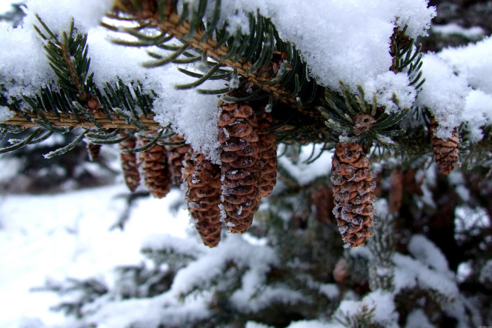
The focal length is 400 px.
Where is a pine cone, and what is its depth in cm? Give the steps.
Pixel: (239, 165)
Opposite edges: (237, 103), (241, 232)
Span in pixels = sqrt((241 - 237)**2 + (232 - 103)**2) = 129 px
Actual span ~ 8.3 cm
Depth = focal length * actual span / span in pixels = 400 * 8.3 / 129 = 25.7 cm
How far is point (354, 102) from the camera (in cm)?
25.6
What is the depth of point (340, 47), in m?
0.271
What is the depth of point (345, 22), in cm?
27.1
